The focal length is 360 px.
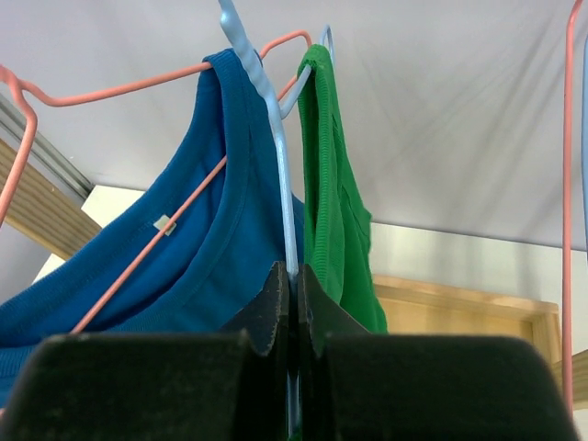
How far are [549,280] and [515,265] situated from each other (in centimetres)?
5.1

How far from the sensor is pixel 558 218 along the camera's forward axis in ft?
1.741

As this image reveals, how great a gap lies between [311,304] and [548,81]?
395 mm

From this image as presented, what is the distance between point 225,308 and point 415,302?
348 millimetres

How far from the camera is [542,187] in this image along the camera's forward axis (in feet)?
1.591

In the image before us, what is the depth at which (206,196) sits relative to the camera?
27.6cm

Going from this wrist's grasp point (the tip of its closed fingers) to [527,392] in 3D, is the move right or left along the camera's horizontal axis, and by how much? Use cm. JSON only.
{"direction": "right", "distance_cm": 2.2}

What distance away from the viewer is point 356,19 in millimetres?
348

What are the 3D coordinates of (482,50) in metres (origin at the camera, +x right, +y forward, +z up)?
(0.180, 0.345, 0.168)

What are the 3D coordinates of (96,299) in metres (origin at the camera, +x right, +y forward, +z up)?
(-0.133, 0.235, -0.050)

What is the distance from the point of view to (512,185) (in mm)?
495

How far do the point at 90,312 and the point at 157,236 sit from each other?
6.5cm

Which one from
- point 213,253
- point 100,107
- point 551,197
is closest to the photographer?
point 213,253

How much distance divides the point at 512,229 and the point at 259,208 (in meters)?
0.472

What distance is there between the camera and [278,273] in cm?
12.9

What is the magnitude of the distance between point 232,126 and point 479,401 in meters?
0.241

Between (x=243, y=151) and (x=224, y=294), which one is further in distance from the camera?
(x=224, y=294)

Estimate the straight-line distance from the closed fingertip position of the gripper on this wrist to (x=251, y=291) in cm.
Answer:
19.5

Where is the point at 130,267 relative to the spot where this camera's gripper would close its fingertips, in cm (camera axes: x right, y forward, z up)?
(-11.4, 10.0, -1.1)

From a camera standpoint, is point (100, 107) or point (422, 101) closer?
point (422, 101)

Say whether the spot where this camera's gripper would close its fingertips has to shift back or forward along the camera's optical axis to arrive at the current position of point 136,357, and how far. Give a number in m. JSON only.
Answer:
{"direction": "back", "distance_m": 0.117}

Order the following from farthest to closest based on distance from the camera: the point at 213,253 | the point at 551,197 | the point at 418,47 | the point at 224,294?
the point at 551,197 → the point at 418,47 → the point at 224,294 → the point at 213,253

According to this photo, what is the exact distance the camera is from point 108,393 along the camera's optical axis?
0.031 m

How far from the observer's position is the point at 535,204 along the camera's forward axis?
51.7 centimetres

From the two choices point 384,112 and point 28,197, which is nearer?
point 28,197

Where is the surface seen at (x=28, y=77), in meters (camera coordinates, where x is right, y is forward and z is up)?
(-0.407, 0.539, 0.223)

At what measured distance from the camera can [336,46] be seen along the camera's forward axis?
0.378m
